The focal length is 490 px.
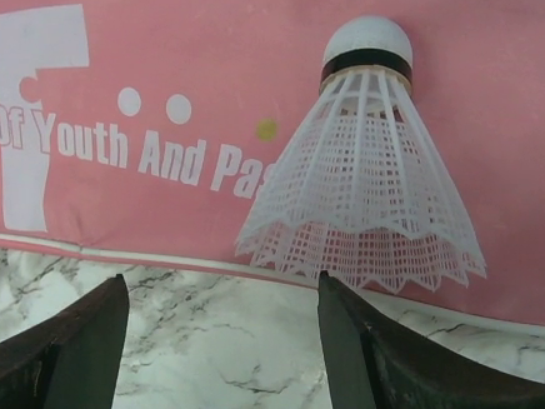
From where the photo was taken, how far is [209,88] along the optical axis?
0.189 m

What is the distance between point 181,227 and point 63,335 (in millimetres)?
100

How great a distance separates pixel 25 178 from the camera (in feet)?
0.746

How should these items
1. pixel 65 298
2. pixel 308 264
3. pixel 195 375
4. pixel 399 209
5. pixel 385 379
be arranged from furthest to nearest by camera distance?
pixel 65 298 > pixel 195 375 > pixel 308 264 > pixel 399 209 > pixel 385 379

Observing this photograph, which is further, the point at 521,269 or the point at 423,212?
the point at 521,269

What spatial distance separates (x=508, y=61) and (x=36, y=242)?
20.8 centimetres

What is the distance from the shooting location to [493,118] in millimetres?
148

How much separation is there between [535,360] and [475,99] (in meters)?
0.089

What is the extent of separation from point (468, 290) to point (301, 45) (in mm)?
97

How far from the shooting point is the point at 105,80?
0.671ft

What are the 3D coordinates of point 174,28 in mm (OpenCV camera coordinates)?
(-38, -68, 189)

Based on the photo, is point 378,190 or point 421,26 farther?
point 421,26

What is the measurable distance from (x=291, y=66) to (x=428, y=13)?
4.7 cm

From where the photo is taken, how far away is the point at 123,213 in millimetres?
208

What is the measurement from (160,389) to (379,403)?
0.168 meters

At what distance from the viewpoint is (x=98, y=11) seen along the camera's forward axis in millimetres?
199

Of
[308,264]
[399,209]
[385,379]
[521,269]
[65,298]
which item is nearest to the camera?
[385,379]

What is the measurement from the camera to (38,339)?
94 millimetres

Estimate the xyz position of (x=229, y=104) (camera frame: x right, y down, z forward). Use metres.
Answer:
(-0.016, -0.038, 0.186)

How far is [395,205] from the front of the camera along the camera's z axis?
0.386 ft

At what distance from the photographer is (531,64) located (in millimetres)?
143

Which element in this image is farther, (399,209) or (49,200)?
(49,200)

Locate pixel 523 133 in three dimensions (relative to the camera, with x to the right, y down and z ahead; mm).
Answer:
(71, -20, 145)
